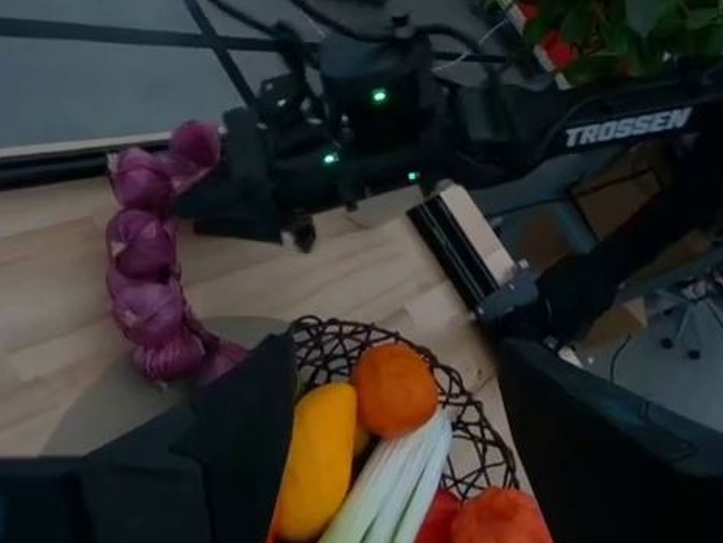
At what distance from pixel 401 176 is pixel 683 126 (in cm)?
21.9

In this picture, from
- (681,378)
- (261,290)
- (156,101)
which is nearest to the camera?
(261,290)

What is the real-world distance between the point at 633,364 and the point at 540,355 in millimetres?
3286

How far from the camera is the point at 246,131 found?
335 mm

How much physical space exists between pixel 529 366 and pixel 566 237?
2.326m

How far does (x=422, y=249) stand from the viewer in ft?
2.351

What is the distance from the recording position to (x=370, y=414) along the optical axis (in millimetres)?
392

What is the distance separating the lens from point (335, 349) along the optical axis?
0.438m

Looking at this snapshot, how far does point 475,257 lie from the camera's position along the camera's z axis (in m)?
0.755

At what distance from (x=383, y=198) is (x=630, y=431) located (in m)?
0.552

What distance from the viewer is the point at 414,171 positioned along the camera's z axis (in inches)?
14.76

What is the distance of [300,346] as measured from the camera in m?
0.410

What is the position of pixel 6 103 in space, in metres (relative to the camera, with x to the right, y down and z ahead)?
(-0.978, -0.464, 1.372)

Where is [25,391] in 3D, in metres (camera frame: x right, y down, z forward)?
(-0.236, 0.084, 0.348)

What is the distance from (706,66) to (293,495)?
447 mm

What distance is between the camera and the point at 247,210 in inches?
14.27

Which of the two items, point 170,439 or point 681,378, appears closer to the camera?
point 170,439

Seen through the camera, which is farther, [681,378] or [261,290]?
[681,378]

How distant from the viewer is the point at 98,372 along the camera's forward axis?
38.2 cm

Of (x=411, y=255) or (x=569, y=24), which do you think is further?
(x=411, y=255)

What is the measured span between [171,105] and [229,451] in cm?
188.5

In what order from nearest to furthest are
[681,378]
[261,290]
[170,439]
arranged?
[170,439] → [261,290] → [681,378]

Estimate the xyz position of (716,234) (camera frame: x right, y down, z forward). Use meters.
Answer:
(1.483, -0.156, 2.097)
